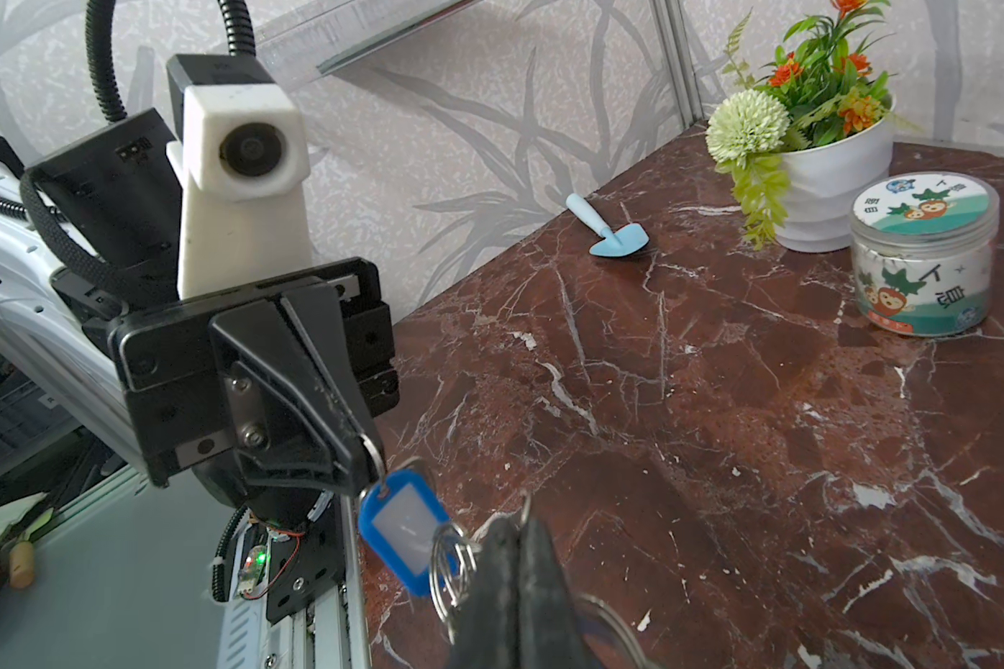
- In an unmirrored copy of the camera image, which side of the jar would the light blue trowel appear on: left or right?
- left
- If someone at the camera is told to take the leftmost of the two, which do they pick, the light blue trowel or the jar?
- the light blue trowel
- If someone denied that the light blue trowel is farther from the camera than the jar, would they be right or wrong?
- wrong
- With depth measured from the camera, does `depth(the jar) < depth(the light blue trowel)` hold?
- yes
